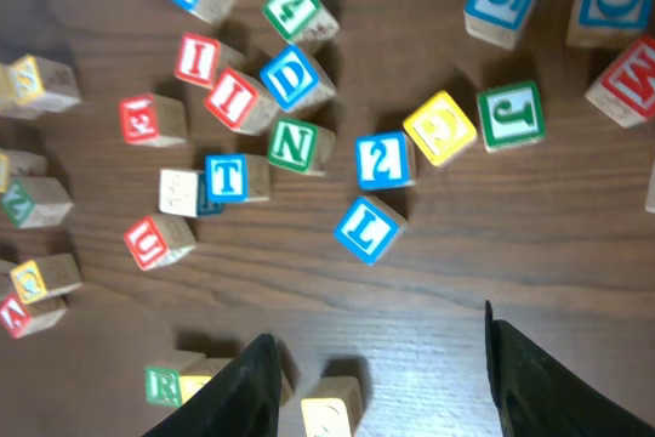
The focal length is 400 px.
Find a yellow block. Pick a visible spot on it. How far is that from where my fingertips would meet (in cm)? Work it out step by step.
Where the fingertips would meet: pixel (371, 361), depth ≈ 9.5 cm
Yellow block: pixel (27, 277), depth ≈ 31.2 cm
Ahead = object depth − fingertip depth = 31.2 − 9.5 = 21.7 cm
Right of the fingertips ≈ -27.7 cm
Down from the fingertips ≈ 1.4 cm
Straight-line distance = √(ahead² + right² + down²) = √(21.7² + (-27.7)² + 1.4²) = 35.2 cm
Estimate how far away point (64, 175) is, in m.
0.333
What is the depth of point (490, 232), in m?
0.243
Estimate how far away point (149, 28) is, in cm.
29.9
